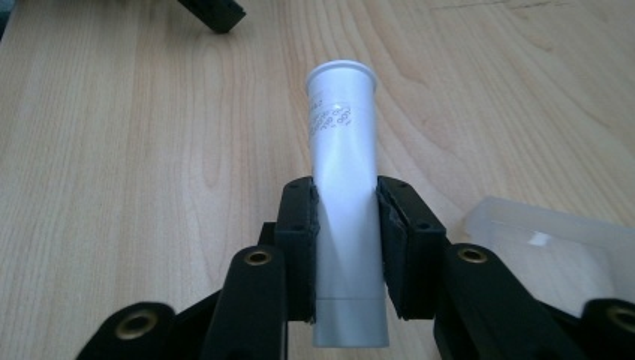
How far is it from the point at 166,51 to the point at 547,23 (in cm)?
26.5

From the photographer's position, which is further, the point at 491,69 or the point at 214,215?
the point at 491,69

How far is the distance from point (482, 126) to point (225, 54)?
16.3 centimetres

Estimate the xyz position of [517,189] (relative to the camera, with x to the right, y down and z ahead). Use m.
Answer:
(0.105, 0.005, 0.169)

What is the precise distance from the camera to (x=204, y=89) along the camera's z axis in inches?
7.57

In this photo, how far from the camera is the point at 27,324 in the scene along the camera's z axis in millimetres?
132

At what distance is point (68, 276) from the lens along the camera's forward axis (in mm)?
141

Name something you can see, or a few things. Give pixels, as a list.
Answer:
- white tube [342,197]

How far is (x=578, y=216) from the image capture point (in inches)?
6.03

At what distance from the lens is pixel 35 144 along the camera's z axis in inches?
6.70

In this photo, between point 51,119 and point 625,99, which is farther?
point 625,99

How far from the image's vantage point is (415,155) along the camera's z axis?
0.579 ft

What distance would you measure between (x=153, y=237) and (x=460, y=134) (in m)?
0.169

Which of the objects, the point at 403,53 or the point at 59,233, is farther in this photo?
the point at 403,53

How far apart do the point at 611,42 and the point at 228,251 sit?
28.8cm

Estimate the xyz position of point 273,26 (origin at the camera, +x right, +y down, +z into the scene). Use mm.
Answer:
(-30, -105, 222)

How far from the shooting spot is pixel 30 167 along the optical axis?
0.164 m

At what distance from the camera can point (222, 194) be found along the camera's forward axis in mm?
162
